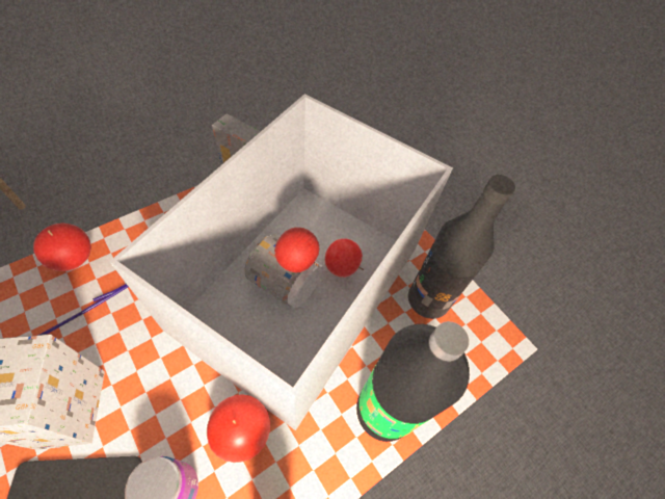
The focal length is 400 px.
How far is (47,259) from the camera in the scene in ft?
2.09

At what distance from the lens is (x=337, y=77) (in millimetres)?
2290

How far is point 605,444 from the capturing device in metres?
1.35

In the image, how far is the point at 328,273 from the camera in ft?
2.36

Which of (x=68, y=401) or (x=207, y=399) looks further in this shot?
(x=207, y=399)

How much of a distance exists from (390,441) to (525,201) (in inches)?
64.21

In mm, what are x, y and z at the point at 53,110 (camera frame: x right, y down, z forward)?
(-1370, -681, 1987)

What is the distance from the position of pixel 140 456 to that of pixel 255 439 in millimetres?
172

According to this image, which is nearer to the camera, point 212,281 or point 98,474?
point 98,474

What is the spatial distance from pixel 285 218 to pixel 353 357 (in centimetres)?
29.3

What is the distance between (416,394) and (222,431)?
0.27 metres

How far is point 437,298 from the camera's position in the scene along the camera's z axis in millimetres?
628

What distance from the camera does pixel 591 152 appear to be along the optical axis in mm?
2110

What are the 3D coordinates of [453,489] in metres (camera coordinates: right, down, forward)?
(0.372, 0.737, 1.245)

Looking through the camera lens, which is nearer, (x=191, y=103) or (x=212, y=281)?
(x=212, y=281)

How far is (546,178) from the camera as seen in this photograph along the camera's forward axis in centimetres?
198.5

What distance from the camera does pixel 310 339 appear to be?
65.3 cm
